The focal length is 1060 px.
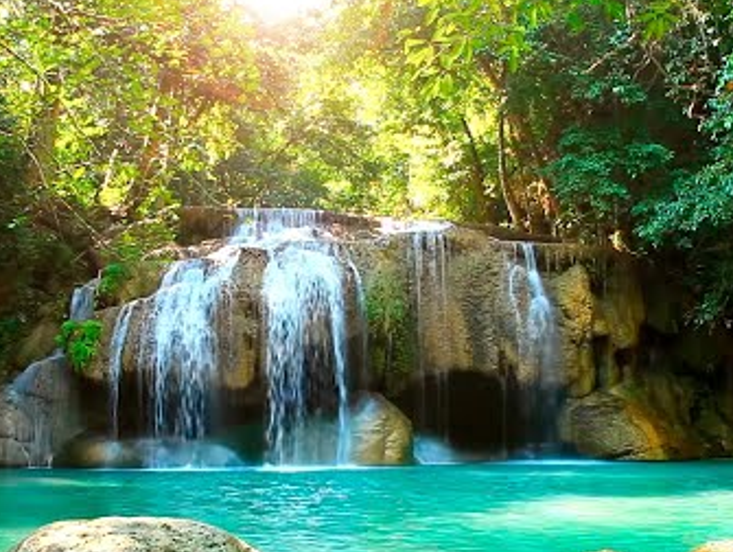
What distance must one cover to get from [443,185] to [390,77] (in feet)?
17.1

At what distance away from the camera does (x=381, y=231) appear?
2062cm

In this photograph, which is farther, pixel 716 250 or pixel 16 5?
pixel 716 250

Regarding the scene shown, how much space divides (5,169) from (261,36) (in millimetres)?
5734

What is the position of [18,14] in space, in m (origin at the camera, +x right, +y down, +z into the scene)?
(-2.47, -1.85, 7.54)

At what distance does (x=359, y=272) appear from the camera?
17.8m

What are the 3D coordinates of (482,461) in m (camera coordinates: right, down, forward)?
(1.90, 3.03, 17.37)

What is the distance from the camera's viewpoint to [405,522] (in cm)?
925

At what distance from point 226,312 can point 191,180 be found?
8.52m

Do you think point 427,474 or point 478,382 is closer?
point 427,474

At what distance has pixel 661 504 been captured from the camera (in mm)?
10864

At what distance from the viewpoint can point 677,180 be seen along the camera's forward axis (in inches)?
744

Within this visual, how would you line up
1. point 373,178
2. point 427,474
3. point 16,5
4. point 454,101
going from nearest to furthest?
point 16,5 < point 427,474 < point 454,101 < point 373,178

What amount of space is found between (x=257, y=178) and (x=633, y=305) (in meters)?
11.5

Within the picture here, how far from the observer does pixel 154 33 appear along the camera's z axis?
706cm

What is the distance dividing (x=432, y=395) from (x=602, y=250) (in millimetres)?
4364

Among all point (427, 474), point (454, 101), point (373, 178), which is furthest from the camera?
point (373, 178)

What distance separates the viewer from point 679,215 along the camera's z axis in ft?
59.5

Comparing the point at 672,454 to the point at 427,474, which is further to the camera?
the point at 672,454

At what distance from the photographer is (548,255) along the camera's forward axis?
18.9 meters

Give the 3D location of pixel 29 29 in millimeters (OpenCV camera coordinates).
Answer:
(-1957, -1427, 6161)

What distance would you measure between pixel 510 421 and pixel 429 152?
10.1 meters

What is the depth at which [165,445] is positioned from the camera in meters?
16.0
